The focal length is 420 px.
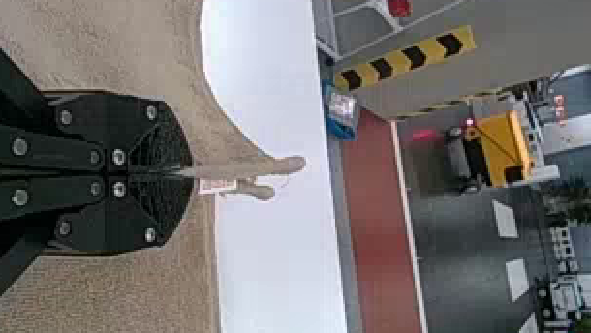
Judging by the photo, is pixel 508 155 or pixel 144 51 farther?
pixel 508 155

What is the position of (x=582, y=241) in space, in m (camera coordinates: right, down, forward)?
(8.360, 2.178, 11.468)

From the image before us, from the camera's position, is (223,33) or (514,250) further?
(514,250)

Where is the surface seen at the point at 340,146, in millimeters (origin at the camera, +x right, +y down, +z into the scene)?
(271, -122, 2518)

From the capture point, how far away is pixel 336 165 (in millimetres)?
2385

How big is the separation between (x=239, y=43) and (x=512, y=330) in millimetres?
6098

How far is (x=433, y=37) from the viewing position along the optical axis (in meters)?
2.095

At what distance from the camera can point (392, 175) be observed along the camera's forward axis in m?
3.081

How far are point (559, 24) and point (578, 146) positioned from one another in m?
11.716

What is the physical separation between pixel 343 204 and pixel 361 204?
0.271m

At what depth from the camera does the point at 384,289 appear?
2.622m

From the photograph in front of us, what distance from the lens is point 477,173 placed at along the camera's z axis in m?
4.460

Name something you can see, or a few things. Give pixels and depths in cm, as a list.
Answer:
- towel [99, 328]: 25.3 cm

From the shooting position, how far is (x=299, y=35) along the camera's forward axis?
523 mm

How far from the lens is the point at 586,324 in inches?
285.25

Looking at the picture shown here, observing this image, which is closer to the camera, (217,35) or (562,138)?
(217,35)

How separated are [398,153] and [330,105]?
47.77 inches

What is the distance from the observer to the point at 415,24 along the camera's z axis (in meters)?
2.074
